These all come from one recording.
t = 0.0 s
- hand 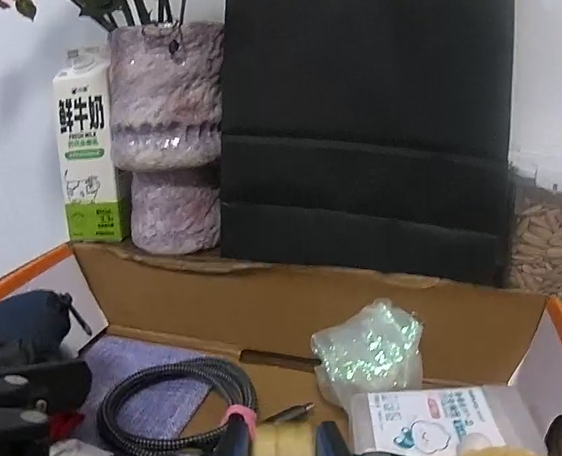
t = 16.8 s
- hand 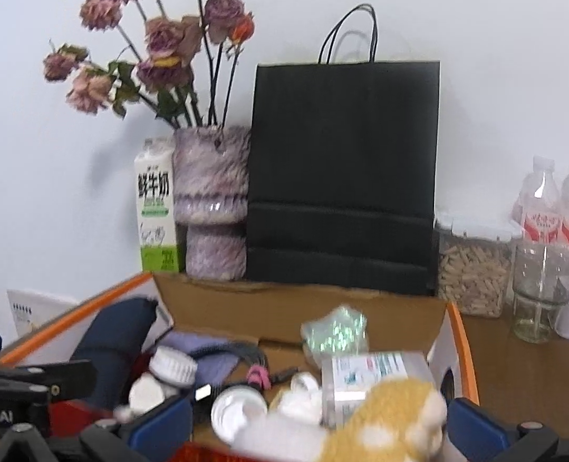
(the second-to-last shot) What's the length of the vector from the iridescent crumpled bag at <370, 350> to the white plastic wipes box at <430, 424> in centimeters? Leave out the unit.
5.9
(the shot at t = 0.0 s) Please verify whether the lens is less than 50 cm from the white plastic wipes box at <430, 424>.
yes
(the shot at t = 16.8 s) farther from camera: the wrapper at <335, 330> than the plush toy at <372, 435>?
yes
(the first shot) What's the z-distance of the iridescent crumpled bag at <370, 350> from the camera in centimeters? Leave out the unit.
25.0
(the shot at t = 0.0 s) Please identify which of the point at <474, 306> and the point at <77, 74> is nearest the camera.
point at <474, 306>
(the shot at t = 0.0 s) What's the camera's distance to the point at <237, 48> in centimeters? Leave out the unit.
43.9
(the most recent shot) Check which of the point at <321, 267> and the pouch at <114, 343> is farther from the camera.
point at <321, 267>
